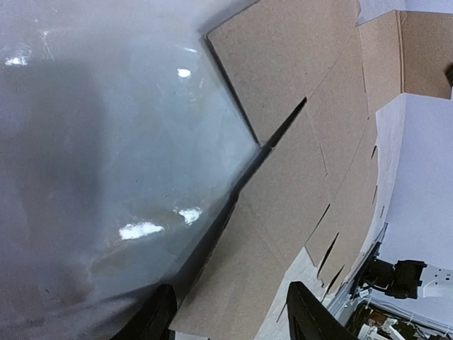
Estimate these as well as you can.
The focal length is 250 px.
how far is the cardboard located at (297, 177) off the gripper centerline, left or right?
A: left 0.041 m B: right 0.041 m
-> B
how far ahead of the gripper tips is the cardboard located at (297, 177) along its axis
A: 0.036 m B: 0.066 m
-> B
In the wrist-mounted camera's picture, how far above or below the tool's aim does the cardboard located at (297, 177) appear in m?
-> Up 0.020 m
